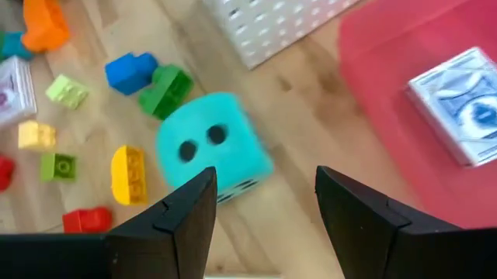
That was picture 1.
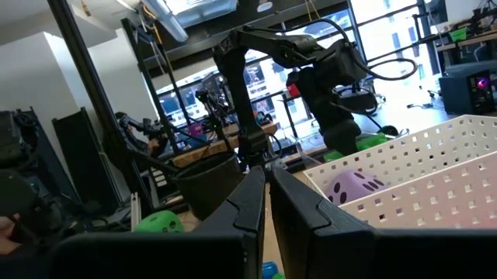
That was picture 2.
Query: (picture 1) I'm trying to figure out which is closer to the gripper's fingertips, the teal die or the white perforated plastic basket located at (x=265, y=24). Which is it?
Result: teal die
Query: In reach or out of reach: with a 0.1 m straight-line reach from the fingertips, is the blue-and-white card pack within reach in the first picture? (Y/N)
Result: N
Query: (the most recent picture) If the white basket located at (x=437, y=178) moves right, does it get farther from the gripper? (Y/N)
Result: Y
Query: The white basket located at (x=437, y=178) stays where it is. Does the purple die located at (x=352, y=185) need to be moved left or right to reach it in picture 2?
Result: right
